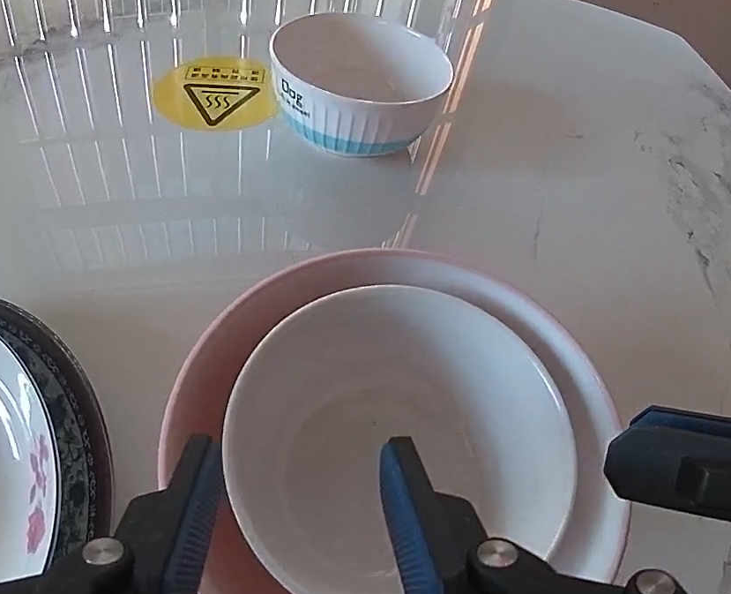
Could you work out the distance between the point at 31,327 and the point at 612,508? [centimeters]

About 24.0 centimeters.

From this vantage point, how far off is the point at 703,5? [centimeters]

About 128.0 centimeters.

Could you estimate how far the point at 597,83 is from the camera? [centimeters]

About 49.3 centimeters.

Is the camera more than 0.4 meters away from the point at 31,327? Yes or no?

No.

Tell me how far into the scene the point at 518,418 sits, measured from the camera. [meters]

About 0.183 meters.

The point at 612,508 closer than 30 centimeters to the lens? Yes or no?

Yes.

